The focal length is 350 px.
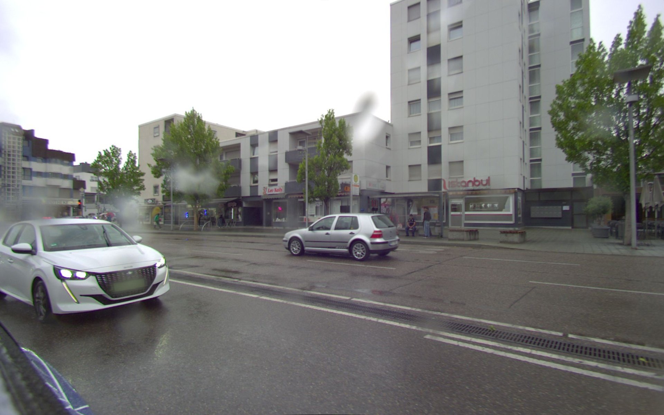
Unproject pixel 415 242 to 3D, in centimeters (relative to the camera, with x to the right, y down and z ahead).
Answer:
(268, 108, 1044)

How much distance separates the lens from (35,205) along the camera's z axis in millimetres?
69593

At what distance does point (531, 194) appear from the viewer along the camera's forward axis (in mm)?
28450

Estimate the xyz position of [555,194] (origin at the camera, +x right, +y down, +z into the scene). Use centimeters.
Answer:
(1819, -94, 2748)

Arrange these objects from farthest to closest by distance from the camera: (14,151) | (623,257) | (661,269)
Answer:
(14,151) > (623,257) > (661,269)

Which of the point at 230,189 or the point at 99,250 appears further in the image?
the point at 230,189

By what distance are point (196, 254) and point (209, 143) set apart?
70.4 ft

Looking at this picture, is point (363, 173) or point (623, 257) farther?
point (363, 173)

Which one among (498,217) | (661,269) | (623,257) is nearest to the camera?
(661,269)

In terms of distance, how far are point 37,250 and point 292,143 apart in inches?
1089

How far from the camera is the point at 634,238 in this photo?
12308 millimetres

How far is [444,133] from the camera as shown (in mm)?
28346

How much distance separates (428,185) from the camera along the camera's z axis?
29.1 m

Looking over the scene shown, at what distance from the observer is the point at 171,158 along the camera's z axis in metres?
31.4

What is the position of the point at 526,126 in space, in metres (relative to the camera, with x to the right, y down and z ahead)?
(17.26, -6.74, 29.89)

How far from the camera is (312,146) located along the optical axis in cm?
2970

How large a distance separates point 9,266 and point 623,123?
20.2 m

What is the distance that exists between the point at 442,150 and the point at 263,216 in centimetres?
1740

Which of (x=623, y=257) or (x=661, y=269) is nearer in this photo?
(x=661, y=269)

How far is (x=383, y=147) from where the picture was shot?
29.9 m

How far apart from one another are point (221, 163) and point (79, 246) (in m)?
28.5

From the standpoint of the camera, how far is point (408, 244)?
10.0 meters

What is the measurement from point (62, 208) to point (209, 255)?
268 ft
